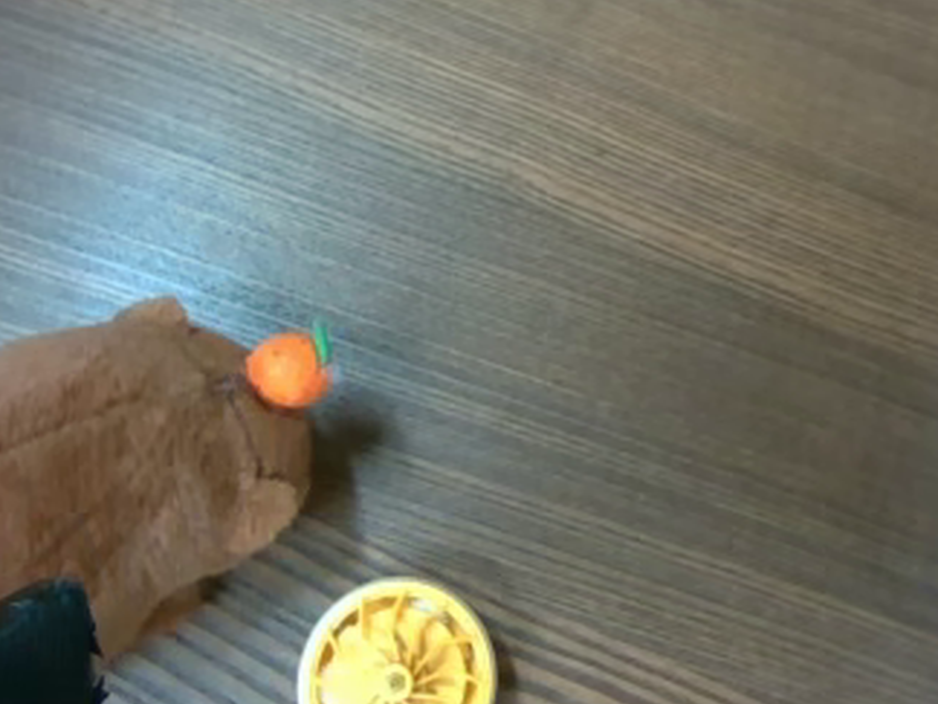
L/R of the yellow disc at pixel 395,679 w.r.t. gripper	left
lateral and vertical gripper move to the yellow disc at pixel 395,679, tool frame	left 1.5 inches, down 4.9 inches
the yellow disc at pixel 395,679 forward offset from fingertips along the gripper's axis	4.1 inches
